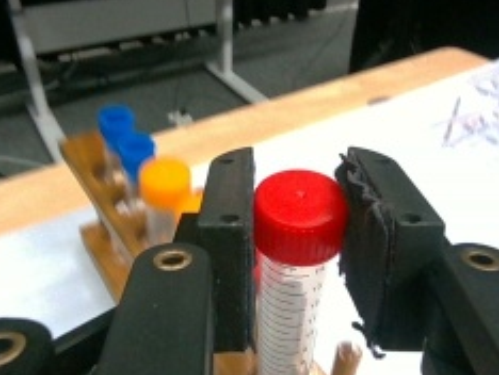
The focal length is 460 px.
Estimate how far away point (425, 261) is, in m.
0.07
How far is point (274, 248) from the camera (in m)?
0.09
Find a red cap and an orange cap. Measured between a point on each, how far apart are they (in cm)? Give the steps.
Red cap: pixel (301, 203), depth: about 9.5 cm
Orange cap: pixel (163, 171), depth: about 18.4 cm
Gap across the image: about 4.6 cm
Depth gap = 18.4 - 9.5 = 8.9 cm
Straight-line distance = sqrt(gap across the image^2 + depth gap^2) = sqrt(4.6^2 + 8.9^2) = 10.0 cm
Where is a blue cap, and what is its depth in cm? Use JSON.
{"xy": [135, 145], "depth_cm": 21.1}
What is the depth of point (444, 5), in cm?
141.5
